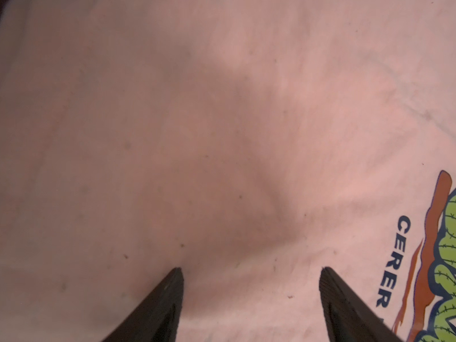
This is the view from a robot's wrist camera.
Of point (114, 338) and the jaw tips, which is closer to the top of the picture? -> the jaw tips
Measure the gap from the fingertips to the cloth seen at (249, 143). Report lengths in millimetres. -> 66 millimetres
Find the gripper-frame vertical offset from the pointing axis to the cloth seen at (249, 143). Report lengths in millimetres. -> up 53 millimetres
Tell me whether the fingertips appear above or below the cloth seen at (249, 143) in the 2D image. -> below
